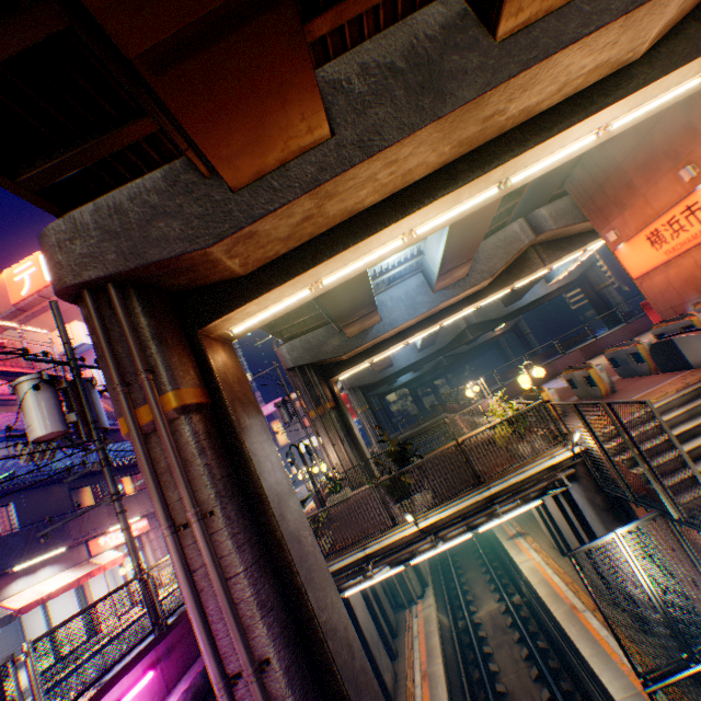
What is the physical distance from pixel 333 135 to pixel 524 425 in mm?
8191

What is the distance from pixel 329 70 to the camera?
6.67 m

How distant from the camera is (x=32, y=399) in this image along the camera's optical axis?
339 inches

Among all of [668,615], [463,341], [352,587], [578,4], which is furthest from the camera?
[463,341]

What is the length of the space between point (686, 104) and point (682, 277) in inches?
245

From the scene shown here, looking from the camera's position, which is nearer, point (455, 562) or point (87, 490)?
point (87, 490)

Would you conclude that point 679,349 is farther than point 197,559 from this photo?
Yes

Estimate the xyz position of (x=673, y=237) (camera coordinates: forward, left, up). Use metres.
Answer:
(13.20, -12.15, 4.27)

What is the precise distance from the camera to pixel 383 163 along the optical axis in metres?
6.55

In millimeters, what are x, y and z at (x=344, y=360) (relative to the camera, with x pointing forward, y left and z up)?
(21500, 370, -638)

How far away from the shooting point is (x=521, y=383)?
9648mm

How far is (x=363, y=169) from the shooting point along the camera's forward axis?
253 inches

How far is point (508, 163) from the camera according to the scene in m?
7.43

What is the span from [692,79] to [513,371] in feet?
138

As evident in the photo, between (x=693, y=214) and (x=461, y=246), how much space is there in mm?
7693

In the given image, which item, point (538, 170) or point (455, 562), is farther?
point (455, 562)

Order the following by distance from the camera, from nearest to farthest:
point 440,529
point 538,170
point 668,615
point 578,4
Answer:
1. point 578,4
2. point 668,615
3. point 538,170
4. point 440,529

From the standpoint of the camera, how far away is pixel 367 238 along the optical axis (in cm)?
755

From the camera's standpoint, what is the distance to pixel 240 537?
6.29m

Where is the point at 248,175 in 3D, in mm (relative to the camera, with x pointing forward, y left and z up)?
(6434, 1880, 3207)

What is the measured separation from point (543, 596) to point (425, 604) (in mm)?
5966

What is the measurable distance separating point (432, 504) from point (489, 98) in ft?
29.9

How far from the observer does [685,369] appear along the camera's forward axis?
1017 cm
